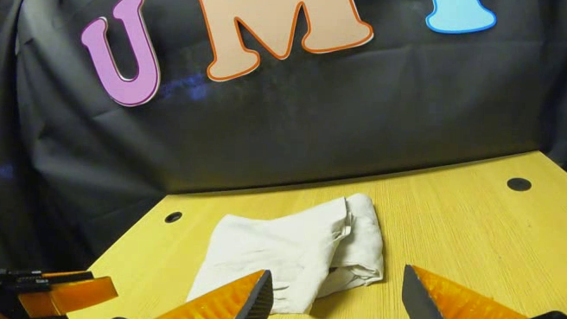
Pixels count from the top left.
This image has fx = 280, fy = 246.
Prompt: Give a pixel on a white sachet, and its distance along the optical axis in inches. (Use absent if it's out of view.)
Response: absent

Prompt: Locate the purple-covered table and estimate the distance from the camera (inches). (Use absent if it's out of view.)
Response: absent

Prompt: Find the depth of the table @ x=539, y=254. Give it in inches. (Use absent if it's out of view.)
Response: 10 in.

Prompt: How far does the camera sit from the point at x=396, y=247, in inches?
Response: 16 in.

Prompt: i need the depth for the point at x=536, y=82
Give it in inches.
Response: 16 in.

